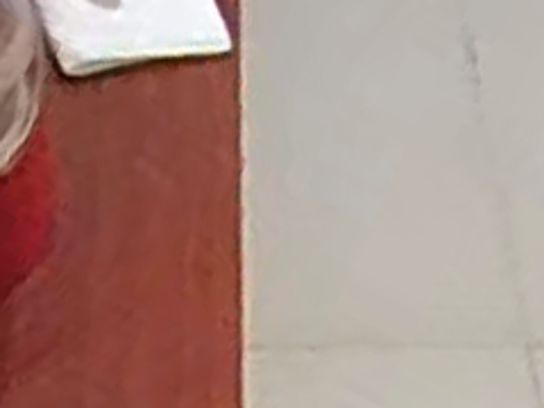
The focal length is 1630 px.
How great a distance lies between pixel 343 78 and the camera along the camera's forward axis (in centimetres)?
204.0

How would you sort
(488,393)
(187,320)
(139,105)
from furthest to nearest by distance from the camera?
(488,393), (139,105), (187,320)

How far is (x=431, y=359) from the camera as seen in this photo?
4.777ft

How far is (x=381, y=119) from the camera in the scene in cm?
203.1

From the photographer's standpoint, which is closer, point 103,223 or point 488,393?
point 103,223

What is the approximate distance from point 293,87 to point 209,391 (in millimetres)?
1634

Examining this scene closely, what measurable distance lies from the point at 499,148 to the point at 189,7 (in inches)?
62.26

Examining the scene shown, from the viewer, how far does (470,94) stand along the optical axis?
2003mm

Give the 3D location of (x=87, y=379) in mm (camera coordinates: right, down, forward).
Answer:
(-50, 48, 441)

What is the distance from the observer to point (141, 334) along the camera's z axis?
45.1 centimetres

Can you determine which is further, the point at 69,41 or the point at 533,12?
the point at 533,12

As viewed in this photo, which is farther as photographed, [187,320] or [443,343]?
[443,343]

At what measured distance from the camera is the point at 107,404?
1.428 ft

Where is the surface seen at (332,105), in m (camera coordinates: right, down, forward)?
(0.075, -0.124, 2.061)

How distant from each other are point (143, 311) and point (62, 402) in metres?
0.037

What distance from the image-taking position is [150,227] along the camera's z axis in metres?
0.476

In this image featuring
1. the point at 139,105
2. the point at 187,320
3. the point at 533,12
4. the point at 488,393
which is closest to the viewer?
the point at 187,320

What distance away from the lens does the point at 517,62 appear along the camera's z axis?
1988 millimetres

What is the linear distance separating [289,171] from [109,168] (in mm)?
1559

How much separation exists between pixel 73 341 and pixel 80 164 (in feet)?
0.205

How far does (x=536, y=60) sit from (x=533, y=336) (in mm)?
604

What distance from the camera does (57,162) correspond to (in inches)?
19.06

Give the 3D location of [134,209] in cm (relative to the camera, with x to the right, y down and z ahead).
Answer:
(-4.0, 0.2, 48.1)
